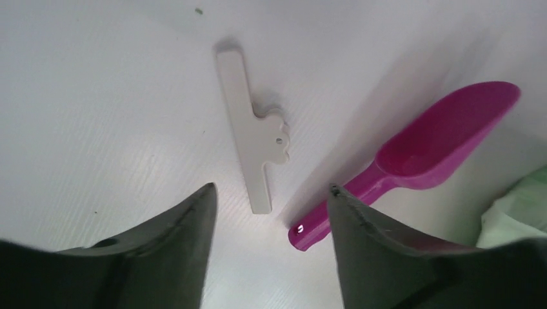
If the aim is to nudge the scoop near [422, 154] so it ends up nearer the white clip near [260, 135], should the gripper contact the scoop near [422, 154] on its left or right side from the camera's perspective?
right
To crop the scoop near [422, 154] out of this picture while leaving the white clip near [260, 135] in, which edge, right or left, should the crop come from?
right
